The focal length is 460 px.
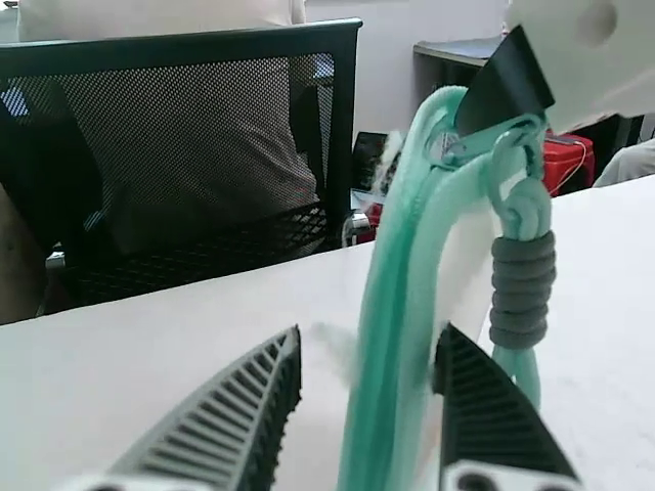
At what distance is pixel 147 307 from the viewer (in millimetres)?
353

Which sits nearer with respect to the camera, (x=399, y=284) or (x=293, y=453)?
(x=399, y=284)

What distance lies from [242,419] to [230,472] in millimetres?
11

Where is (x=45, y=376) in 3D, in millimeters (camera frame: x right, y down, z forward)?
(-177, 89, 304)

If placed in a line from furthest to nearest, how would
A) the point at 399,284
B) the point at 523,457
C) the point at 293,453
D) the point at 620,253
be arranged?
the point at 620,253
the point at 293,453
the point at 399,284
the point at 523,457

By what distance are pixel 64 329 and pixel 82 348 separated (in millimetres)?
26

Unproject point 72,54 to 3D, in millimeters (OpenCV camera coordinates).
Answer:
(-258, -195, 492)

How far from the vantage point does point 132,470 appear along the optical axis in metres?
0.077

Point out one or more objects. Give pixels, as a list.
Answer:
- grey coiled cord [522,291]
- mint-green see-through soft pouch [395,358]

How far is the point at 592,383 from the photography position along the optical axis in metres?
0.289

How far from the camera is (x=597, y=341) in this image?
316mm

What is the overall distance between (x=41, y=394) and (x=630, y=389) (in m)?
0.365

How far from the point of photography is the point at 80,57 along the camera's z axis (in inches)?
19.48

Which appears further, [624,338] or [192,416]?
[624,338]

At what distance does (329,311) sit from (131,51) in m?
0.366

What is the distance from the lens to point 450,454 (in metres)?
0.085

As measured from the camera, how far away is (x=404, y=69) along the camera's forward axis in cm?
237.8

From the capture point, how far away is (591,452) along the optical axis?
0.833 feet
